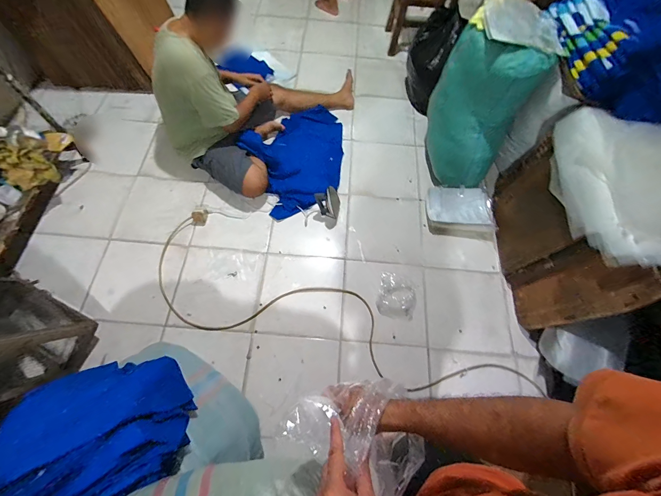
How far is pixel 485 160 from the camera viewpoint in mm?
1612

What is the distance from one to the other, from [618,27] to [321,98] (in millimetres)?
1399

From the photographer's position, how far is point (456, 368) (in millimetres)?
1345

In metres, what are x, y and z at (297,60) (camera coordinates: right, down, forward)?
(-0.238, -1.363, 2.171)

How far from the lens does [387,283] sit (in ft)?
4.759

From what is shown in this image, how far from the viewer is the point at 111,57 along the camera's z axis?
1.843 meters

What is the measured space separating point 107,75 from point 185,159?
91.9cm

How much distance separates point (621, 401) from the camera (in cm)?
27.4

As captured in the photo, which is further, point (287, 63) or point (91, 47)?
point (287, 63)

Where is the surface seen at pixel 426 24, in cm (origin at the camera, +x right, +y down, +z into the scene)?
(56.3, -131.6, 176.2)

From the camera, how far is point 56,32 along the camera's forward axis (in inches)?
67.32

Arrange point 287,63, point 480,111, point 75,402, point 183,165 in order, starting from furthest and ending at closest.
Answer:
point 287,63, point 183,165, point 480,111, point 75,402

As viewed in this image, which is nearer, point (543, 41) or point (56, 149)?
point (543, 41)

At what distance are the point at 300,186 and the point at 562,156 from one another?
46.96 inches

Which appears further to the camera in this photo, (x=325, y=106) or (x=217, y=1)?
(x=325, y=106)

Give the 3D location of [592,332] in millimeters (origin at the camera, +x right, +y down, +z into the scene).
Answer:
(1018, 326, 1163)

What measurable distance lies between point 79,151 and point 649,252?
267.3 centimetres

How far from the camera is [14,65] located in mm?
1774

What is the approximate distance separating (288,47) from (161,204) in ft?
5.080

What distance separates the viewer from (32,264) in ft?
4.707

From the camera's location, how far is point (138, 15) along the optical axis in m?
1.805

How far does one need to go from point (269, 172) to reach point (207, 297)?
2.443ft

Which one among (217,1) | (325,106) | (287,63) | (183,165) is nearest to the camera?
(217,1)
